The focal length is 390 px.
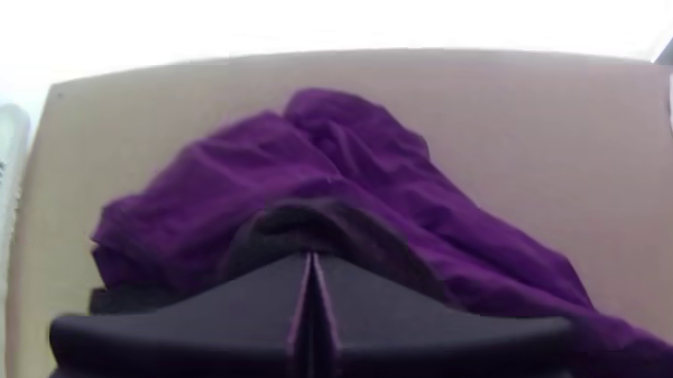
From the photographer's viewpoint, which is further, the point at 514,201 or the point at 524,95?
the point at 524,95

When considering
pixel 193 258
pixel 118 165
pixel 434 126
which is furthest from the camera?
pixel 434 126

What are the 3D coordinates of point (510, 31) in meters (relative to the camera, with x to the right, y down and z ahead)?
(0.362, -0.312, 0.687)

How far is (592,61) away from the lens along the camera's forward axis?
541mm

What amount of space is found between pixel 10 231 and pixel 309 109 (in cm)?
33.6

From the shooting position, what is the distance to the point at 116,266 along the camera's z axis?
23.1 cm

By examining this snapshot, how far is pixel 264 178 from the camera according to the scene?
26.8 centimetres

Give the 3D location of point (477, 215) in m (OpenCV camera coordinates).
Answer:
(0.121, 0.024, 0.319)

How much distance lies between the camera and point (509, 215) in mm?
375

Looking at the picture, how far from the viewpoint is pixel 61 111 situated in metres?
0.373

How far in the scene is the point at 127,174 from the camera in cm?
34.7

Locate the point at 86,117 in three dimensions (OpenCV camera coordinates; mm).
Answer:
(-286, -79, 373)

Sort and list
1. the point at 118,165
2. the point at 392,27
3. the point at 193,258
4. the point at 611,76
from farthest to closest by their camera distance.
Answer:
the point at 392,27, the point at 611,76, the point at 118,165, the point at 193,258

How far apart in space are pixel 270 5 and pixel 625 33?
0.906 metres

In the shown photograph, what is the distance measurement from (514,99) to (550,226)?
17.9cm

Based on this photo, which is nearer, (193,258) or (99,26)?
(193,258)

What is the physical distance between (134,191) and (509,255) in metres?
0.347

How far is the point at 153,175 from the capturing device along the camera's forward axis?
35.1cm

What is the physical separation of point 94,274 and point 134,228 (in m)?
0.124

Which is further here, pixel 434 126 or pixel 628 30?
pixel 628 30

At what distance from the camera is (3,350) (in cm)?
23.2

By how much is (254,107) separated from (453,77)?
252mm

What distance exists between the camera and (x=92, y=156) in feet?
1.152
